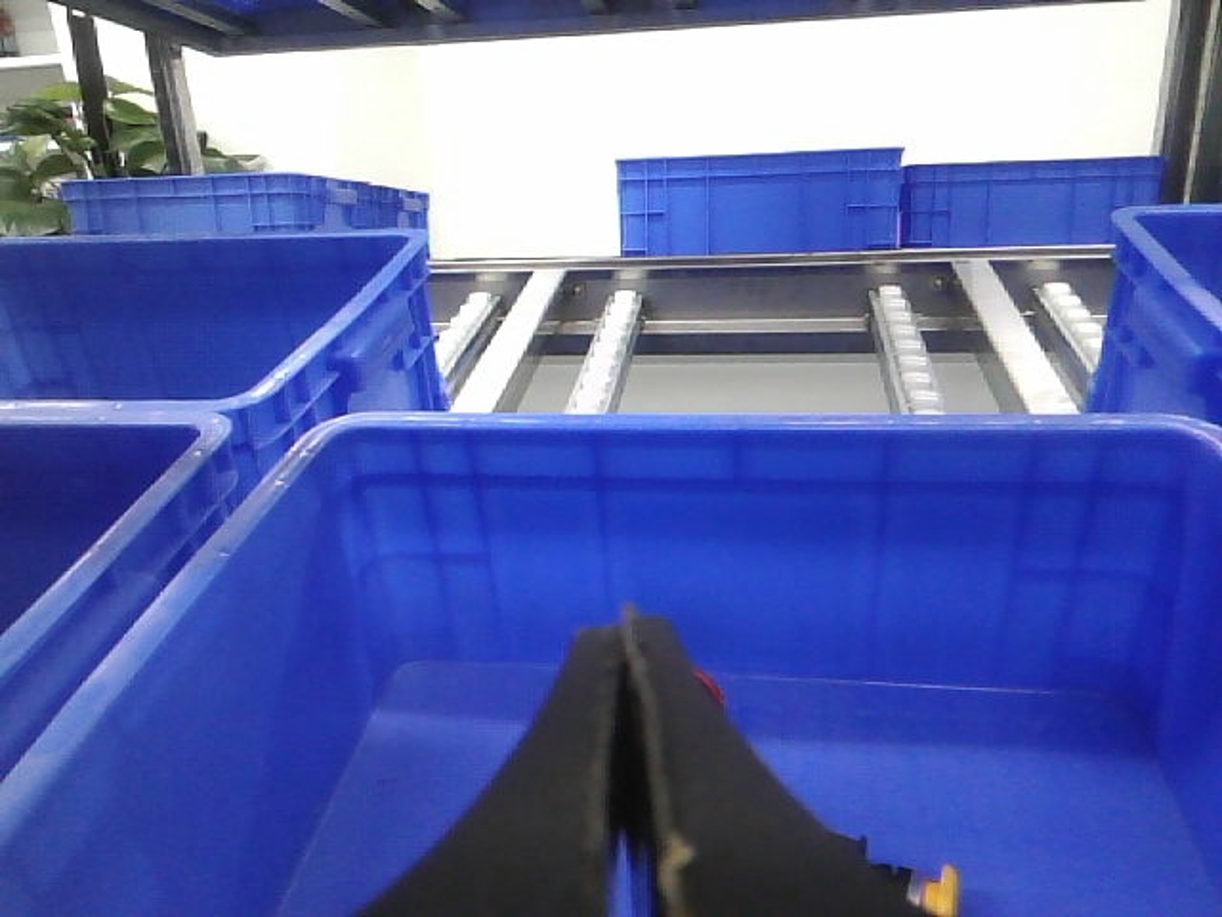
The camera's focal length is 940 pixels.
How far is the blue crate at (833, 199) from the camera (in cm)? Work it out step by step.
Physical span ~ 41.8 cm
Edge pixels: (621, 209), (898, 198)
Span in pixels = sqrt((898 - 621)**2 + (209 - 198)**2) = 277 px
Depth = focal length * physical span / span in pixels = 940 * 41.8 / 277 = 141.8 cm
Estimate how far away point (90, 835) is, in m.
0.303
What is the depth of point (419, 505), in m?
0.496
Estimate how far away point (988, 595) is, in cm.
47.3
